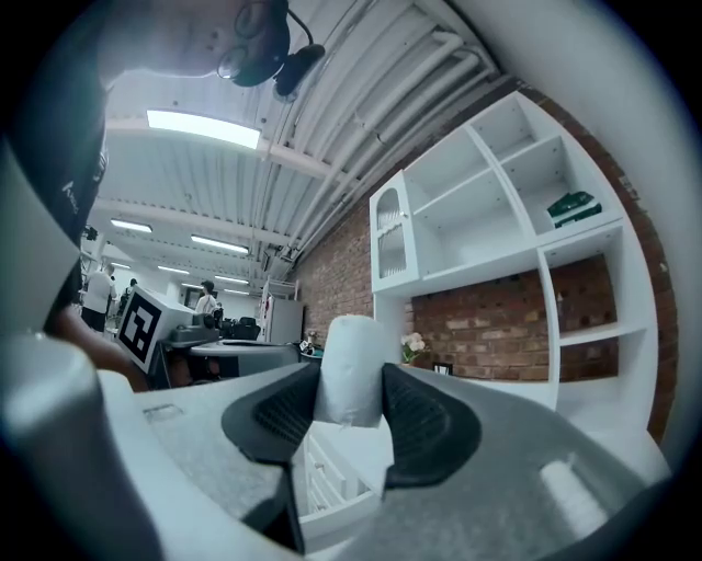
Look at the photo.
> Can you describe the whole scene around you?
You are in a large indoor space with a white ceiling, exposed pipes and long bright lights. On the right, a mostly empty white shelving unit stands against a brick wall, while a person is close by at the upper left and others are further back. In front, your dark gripper fingers hold a white object above what looks like white furniture with drawers.
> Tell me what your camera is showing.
Your gripper is holding a white, roughly cylindrical object in a large room, with a white shelving unit against a brick wall on the right and people on the left.
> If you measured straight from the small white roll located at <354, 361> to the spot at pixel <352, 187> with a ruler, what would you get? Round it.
Straight line: 7 ft.
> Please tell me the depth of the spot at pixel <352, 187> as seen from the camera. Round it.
6 ft.
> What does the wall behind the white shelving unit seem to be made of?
Reddish-brown brick
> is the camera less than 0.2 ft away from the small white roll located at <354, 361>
no
